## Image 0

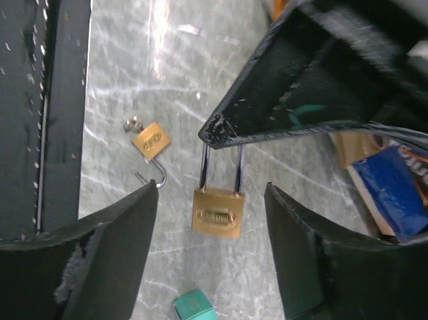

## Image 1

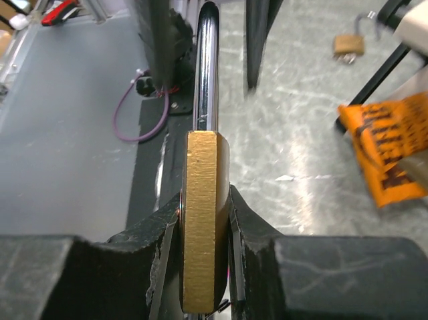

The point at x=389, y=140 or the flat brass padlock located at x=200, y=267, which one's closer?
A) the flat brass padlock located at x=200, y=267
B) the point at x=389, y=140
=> A)
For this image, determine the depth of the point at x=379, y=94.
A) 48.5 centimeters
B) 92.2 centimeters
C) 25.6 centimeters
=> A)
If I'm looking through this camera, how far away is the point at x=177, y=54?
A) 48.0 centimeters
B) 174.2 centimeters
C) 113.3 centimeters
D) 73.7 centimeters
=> A)
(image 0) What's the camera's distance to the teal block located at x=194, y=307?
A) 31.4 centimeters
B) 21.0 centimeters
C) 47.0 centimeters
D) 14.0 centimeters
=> A)
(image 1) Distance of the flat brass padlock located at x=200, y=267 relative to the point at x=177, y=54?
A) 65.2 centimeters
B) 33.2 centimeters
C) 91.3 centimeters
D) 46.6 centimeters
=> D)
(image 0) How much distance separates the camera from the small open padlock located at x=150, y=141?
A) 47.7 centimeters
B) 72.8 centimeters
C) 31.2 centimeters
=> C)
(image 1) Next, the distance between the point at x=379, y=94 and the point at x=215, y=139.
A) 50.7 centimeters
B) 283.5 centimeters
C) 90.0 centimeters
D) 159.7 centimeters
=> A)
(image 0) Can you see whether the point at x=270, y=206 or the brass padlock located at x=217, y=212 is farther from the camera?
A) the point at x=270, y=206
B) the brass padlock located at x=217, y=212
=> B)
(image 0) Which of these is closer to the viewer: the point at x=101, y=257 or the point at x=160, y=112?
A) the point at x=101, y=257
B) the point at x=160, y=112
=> A)
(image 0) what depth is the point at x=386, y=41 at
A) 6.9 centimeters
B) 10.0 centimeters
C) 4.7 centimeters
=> B)
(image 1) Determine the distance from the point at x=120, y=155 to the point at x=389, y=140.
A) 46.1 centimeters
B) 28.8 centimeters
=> A)
